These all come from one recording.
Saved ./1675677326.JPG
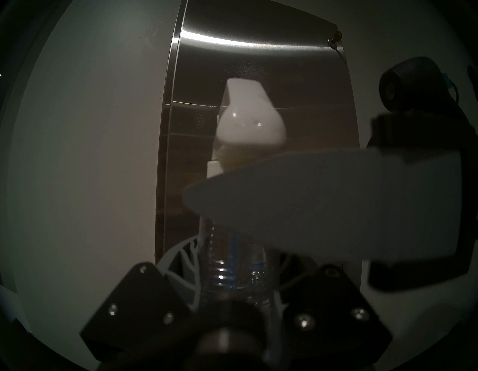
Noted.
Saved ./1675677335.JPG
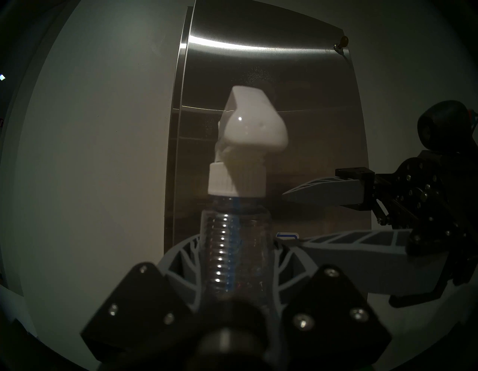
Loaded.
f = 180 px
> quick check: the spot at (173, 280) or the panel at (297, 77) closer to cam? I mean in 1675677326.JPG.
The spot at (173, 280)
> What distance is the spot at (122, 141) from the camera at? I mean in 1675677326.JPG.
22.3cm
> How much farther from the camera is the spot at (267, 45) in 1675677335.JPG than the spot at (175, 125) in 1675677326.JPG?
4.2cm
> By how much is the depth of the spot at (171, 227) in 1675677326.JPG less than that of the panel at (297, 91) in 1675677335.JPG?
5.4cm
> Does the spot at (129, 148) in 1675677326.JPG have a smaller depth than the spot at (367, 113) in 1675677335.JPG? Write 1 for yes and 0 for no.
1
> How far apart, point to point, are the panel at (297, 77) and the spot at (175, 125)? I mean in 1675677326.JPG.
20.3cm
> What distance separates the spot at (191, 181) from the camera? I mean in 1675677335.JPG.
22.3cm
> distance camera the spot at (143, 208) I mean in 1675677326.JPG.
21.9cm
